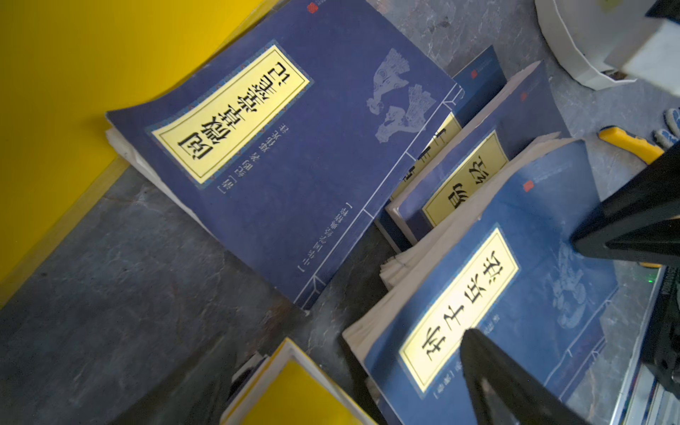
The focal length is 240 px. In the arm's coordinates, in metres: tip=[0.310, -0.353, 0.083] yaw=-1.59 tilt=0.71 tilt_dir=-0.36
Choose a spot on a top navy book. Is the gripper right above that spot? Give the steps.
Top navy book: at (284, 143)
Going straight down, the gripper lands at: (314, 312)
Gap right in the picture ≈ -0.024 m
Gap up in the picture ≈ 0.097 m
Picture right, in the arm's axes = (cos(yaw), sin(yaw)) = (cos(-1.59), sin(-1.59)) = (-0.019, -1.000)
Picture up, in the arm's axes = (-sin(yaw), cos(yaw)) = (1.000, -0.019)
Move = gap right × picture right + gap up × picture up = -0.024 × (-0.019, -1.000) + 0.097 × (1.000, -0.019) = (0.097, 0.022) m
New position = tip + move = (0.310, -0.353) + (0.097, 0.022) = (0.407, -0.331) m
Length of the move = √(0.097² + 0.022²) = 0.099 m
Lined up (within 0.02 m)? 0.099 ≥ 0.02, so no
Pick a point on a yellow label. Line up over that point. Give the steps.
Yellow label: at (206, 136)
Going straight down, the gripper lands at: (314, 312)
Gap right in the picture ≈ -0.066 m
Gap up in the picture ≈ 0.095 m
Picture right, in the arm's axes = (cos(yaw), sin(yaw)) = (cos(-1.59), sin(-1.59)) = (-0.019, -1.000)
Picture up, in the arm's axes = (-sin(yaw), cos(yaw)) = (1.000, -0.019)
Move = gap right × picture right + gap up × picture up = -0.066 × (-0.019, -1.000) + 0.095 × (1.000, -0.019) = (0.096, 0.064) m
New position = tip + move = (0.310, -0.353) + (0.096, 0.064) = (0.406, -0.289) m
Length of the move = √(0.096² + 0.064²) = 0.115 m
Lined up already (within 0.02 m)? 0.115 ≥ 0.02, so no
